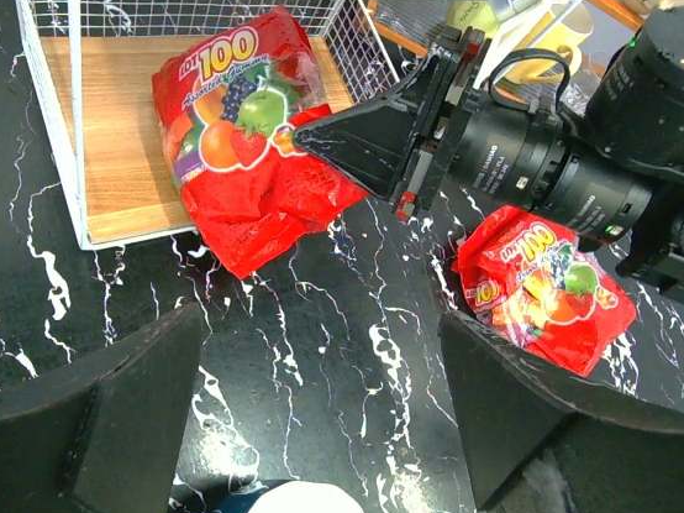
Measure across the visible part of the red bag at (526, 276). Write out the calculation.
Physical size ≈ 16.8 cm
Endpoints: (474, 232), (607, 345)
Size in the image = √((607 - 474)² + (345 - 232)²) = 175 px
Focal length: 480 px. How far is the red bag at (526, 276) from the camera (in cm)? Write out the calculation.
Distance from the camera = focal length × physical size / size in the image = 480 × 16.8 / 175 = 46.1 cm
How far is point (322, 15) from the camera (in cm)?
54.3
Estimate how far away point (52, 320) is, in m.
0.338
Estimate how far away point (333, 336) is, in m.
0.423
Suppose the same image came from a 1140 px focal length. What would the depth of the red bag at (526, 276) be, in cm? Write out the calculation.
Distance from the camera = focal length × physical size / size in the image = 1140 × 16.8 / 175 = 109.4 cm
